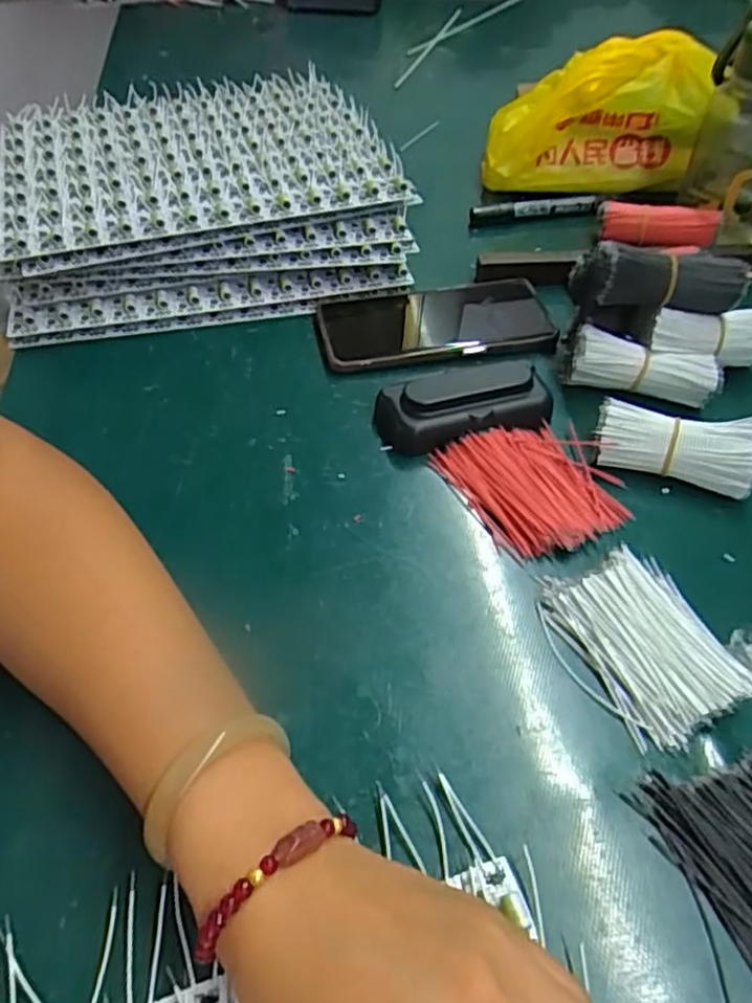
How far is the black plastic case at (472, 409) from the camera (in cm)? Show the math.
Endpoints: (373, 428), (547, 388)
True size ~ 11.2 cm
Size in the image = sqrt((547 - 373)**2 + (428 - 388)**2) = 179 px
Focal length ~ 690 px
Distance = focal length * true size / size in the image = 690 * 11.2 / 179 = 43.2 cm
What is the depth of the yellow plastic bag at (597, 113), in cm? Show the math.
Endpoints: (494, 113), (706, 111)
True size ~ 18.1 cm
Size in the image = sqrt((706 - 494)**2 + (113 - 111)**2) = 212 px
Distance = focal length * true size / size in the image = 690 * 18.1 / 212 = 58.9 cm
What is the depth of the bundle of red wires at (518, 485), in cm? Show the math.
Endpoints: (480, 432), (577, 548)
True size ~ 8.7 cm
Size in the image = sqrt((577 - 480)**2 + (548 - 432)**2) = 151 px
Distance = focal length * true size / size in the image = 690 * 8.7 / 151 = 39.8 cm
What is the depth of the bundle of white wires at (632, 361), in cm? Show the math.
Endpoints: (563, 352), (722, 382)
True size ~ 10.3 cm
Size in the image = sqrt((722 - 563)**2 + (382 - 352)**2) = 162 px
Distance = focal length * true size / size in the image = 690 * 10.3 / 162 = 43.9 cm
